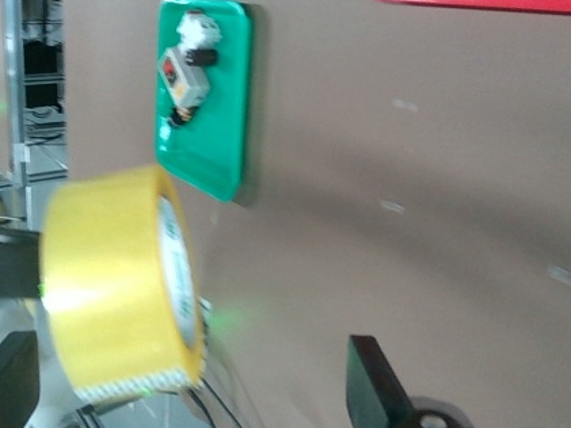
> How much does the wrist need to advance for the fingertips to be even with the tape at (118, 287)? Report lengths in millimeters. Leave out the unit.
87
> aligned with the tape at (118, 287) within 20 mm?
No.
